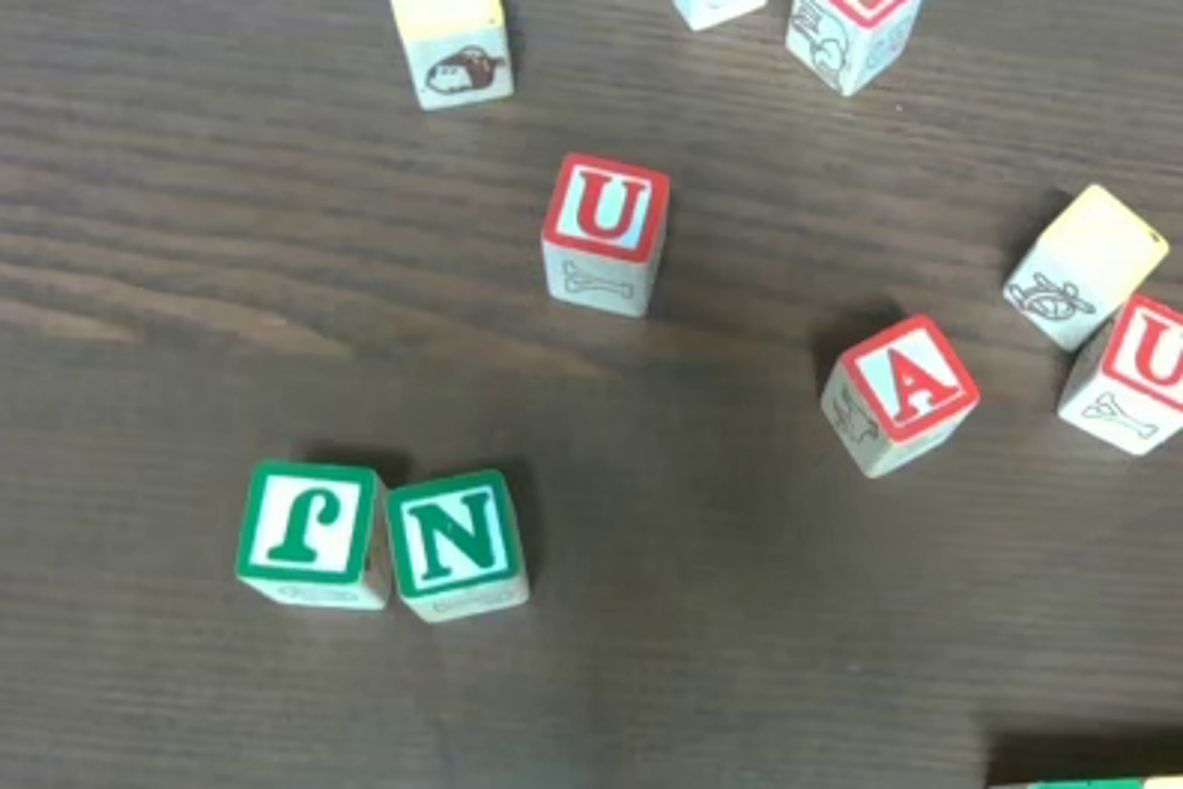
Numbering them 1 and 2 from the right in this photo, which gets number 1, the green cube at pixel (455, 518) or the block at pixel (1097, 252)?
(A) the green cube (B) the block
=> (B)
If you cropped inward from the left edge of this photo, which would be cut off first, the green cube at pixel (455, 518) or the block at pixel (1097, 252)?
(A) the green cube (B) the block
=> (A)
